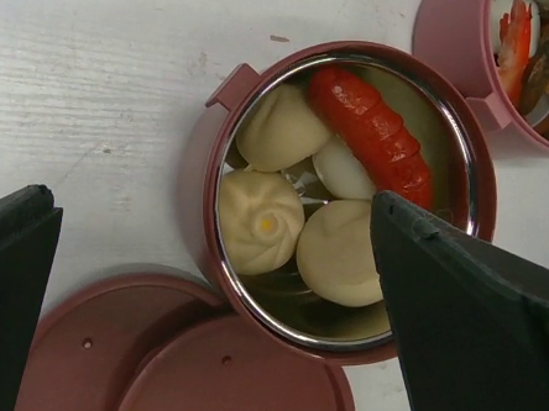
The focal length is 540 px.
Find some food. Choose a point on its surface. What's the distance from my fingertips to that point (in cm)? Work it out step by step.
Where the fingertips would meet: pixel (211, 198), depth ≈ 14.9 cm
Food: pixel (260, 204), depth ≈ 28.1 cm
Forward = object depth − fingertip depth = 28.1 − 14.9 = 13.2 cm
Right of the fingertips ≈ 2.1 cm
Down from the fingertips ≈ 1.8 cm
Total distance = √(forward² + right² + down²) = √(13.2² + 2.1² + 1.8²) = 13.5 cm
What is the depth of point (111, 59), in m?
0.302
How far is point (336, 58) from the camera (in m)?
0.246
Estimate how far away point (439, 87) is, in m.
0.255
